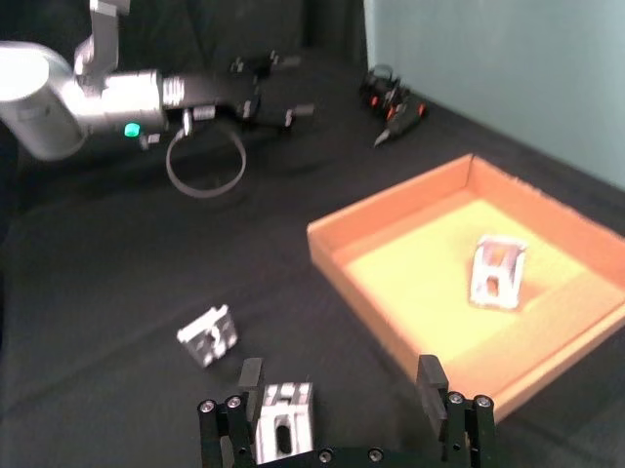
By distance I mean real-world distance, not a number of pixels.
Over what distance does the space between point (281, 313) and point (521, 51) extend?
719 millimetres

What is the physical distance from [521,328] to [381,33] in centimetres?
100.4

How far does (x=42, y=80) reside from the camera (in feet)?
1.093

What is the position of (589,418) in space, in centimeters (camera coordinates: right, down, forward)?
(17.8, 11.8, 24.5)

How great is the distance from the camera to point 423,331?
0.986 feet

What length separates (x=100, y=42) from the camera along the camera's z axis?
1.000ft

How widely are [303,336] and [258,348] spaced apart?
3.6 cm

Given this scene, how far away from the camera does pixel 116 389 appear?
0.934ft

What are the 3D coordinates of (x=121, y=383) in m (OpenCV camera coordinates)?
(-0.144, 0.113, 0.289)

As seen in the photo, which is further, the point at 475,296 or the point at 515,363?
the point at 475,296

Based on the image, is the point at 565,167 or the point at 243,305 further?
the point at 565,167

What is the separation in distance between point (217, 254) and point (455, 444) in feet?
0.995

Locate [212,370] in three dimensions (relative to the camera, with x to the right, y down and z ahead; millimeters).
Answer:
(-75, 103, 291)

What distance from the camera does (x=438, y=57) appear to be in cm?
91.4

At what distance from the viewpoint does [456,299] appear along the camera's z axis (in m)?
0.320

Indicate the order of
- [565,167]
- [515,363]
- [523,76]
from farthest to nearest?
1. [523,76]
2. [565,167]
3. [515,363]

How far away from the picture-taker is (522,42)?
0.717 metres

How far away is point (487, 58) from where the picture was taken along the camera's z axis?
0.799 metres

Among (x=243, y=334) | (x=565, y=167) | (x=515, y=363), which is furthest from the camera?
(x=565, y=167)

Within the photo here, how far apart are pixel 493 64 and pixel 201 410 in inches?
34.86

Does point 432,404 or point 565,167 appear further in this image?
point 565,167

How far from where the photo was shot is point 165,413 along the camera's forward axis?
269mm

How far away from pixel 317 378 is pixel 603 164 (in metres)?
0.687
